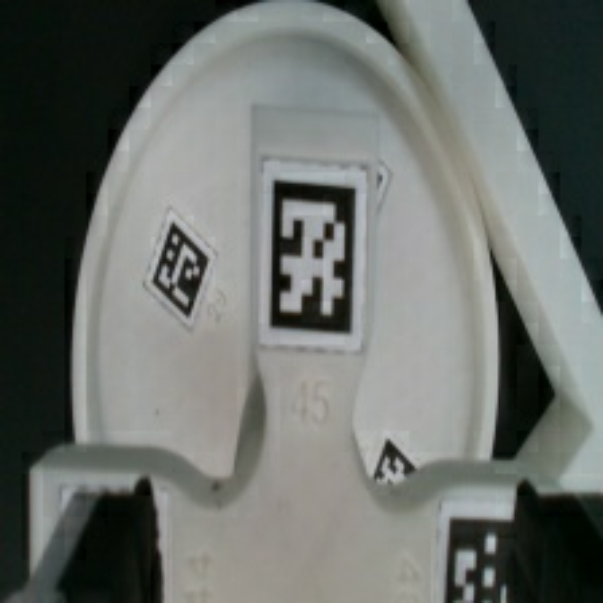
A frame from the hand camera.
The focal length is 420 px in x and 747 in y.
1. For this image, determine the depth of the surface at column 464, row 537. Give it in cm. Roughly is fine.
11 centimeters
2. From the surface at column 566, row 464, how far is the surface at column 310, row 413, in cm? Roughly is fine.
17 centimeters
3. closer to camera: the surface at column 566, row 464 or the surface at column 351, row 566?
the surface at column 351, row 566
4. Looking at this photo, is the surface at column 563, row 90 or the surface at column 310, row 413 farther from where the picture was taken?
the surface at column 563, row 90
